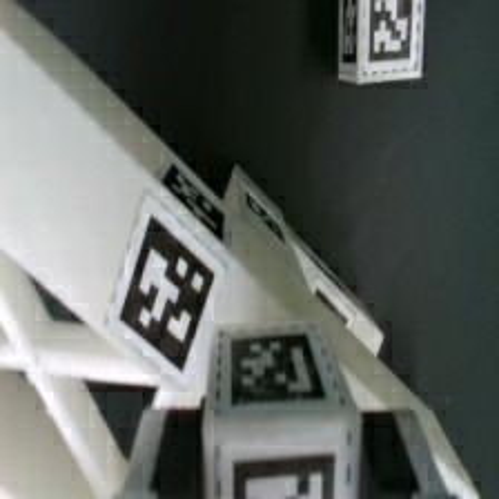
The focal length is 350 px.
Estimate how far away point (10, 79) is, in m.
0.086
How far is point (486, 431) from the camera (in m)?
0.243
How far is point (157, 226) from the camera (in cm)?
9.5
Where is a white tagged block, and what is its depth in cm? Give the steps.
Location: (379, 41)
Opposite edges: (339, 42), (422, 42)
Apparent size = 422 - 339 = 83 px
Real size ≈ 3.9 cm
Distance = focal length · real size / apparent size = 350 · 3.9 / 83 = 16.4 cm
